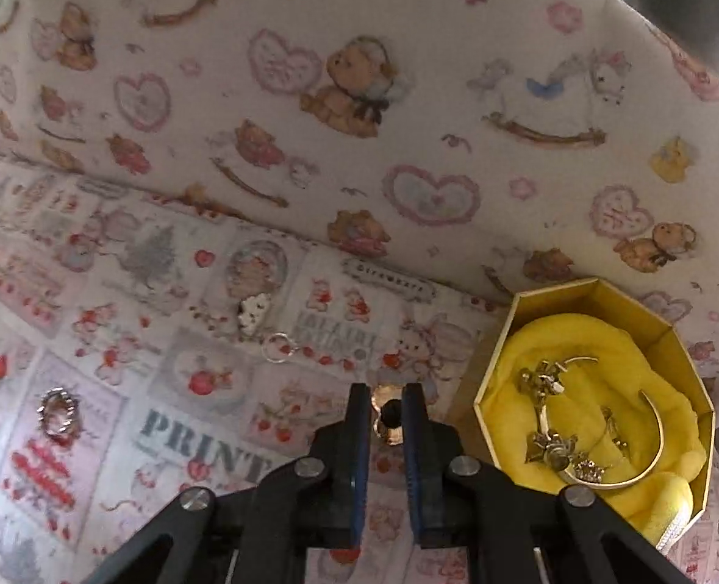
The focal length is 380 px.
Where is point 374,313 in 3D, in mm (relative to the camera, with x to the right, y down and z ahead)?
(6, 9, 162)

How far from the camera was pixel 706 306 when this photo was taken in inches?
4.87

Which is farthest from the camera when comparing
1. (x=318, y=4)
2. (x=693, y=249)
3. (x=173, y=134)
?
(x=173, y=134)

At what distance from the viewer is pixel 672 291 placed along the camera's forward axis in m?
0.129

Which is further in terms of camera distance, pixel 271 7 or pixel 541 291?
pixel 541 291

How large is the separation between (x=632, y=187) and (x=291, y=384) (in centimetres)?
14.6

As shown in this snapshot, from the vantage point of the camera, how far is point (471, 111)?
10.2 centimetres

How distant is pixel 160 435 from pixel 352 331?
0.090m

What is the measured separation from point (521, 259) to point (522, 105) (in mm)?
71

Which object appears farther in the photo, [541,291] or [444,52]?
[541,291]

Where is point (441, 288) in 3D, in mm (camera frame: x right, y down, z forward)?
(39, -2, 174)

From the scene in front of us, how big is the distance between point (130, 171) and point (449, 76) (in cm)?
16.8

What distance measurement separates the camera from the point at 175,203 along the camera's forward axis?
17.6cm

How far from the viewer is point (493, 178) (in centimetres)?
12.0

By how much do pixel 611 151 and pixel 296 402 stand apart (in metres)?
0.143

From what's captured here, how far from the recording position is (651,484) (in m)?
0.099

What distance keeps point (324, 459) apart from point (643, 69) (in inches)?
5.35

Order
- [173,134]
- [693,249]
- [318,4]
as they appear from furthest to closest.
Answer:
[173,134] > [693,249] > [318,4]

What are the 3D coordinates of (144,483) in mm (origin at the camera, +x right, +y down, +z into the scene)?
(-82, 71, 110)

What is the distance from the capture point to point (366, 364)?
0.150m

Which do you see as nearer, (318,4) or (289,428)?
(318,4)

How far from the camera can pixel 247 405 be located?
0.134 metres

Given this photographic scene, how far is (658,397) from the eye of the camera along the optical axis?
0.125 m
